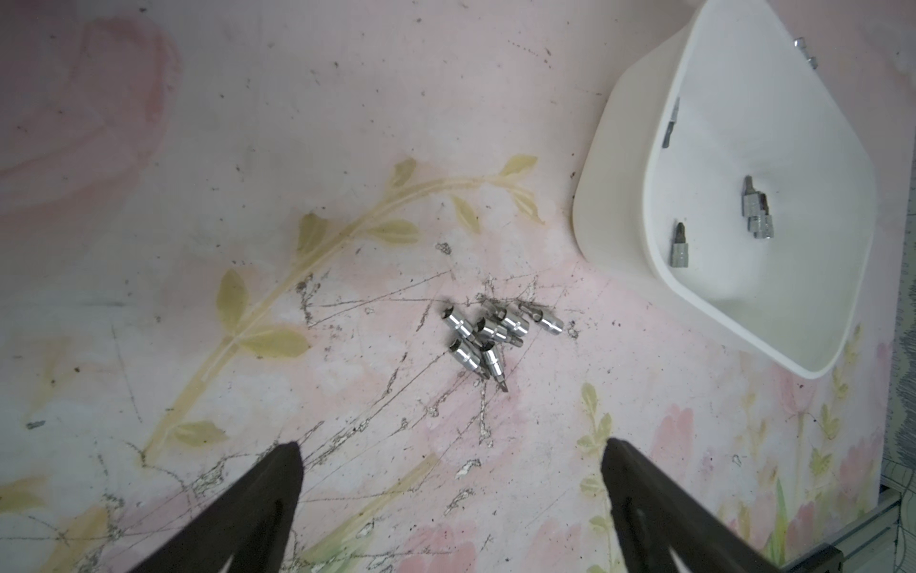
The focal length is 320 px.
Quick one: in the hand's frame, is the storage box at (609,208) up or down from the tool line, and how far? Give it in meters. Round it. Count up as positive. 0.04
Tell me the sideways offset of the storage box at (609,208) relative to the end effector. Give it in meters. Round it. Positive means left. -0.09
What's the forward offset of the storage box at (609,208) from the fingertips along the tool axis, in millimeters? 114
